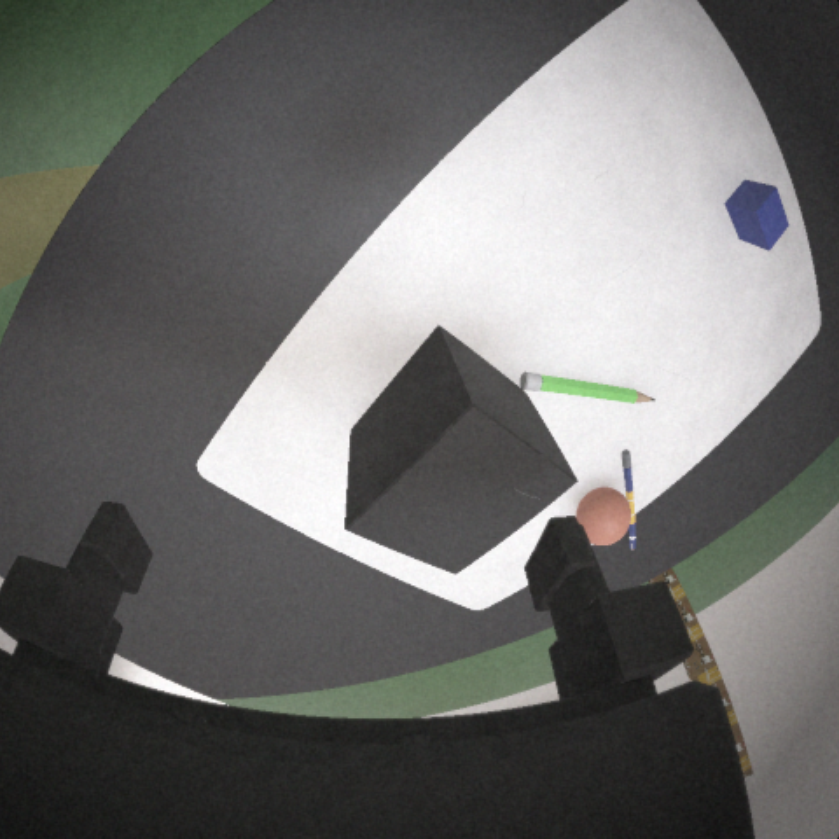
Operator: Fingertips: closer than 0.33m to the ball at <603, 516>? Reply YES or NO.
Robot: YES
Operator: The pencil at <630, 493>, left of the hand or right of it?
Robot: right
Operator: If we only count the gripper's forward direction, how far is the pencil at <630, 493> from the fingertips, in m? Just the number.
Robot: 0.114
